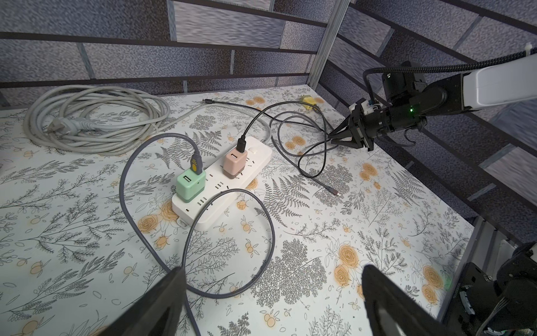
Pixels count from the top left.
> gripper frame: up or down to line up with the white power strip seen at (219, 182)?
down
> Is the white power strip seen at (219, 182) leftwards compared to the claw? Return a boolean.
True
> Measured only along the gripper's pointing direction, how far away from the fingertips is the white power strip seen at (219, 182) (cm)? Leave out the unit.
23.4
